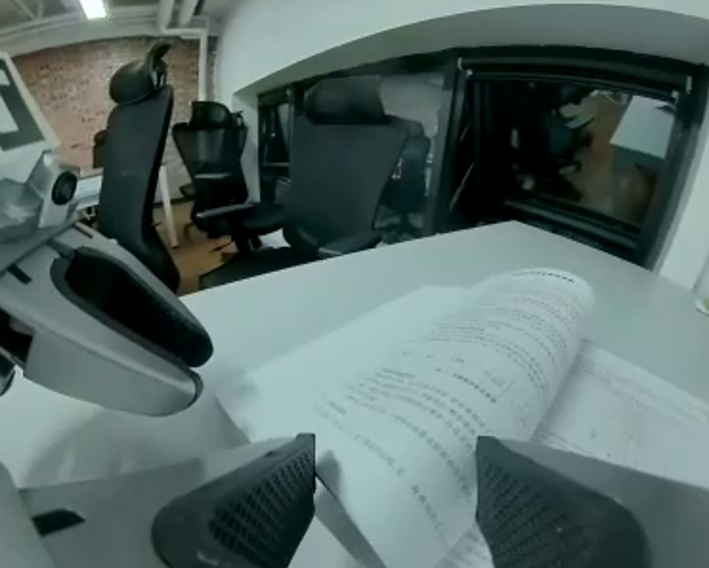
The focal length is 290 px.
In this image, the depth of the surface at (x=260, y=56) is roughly 1.879 m.
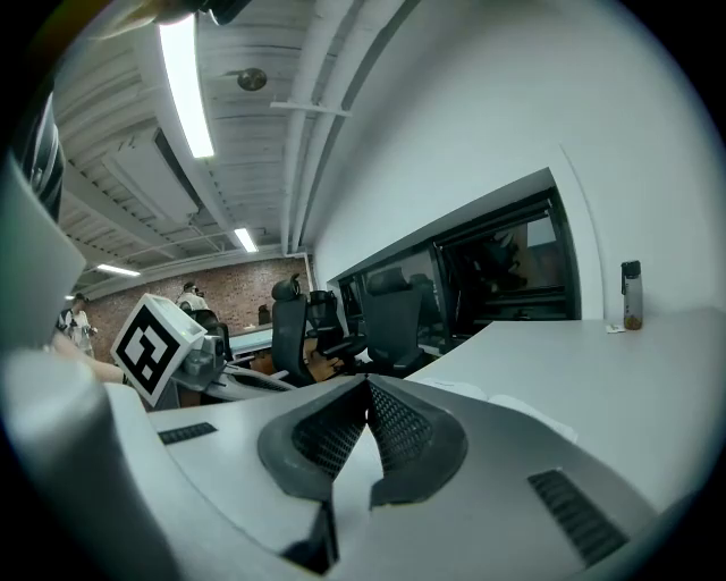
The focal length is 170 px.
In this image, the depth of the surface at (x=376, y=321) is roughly 1.305 m.
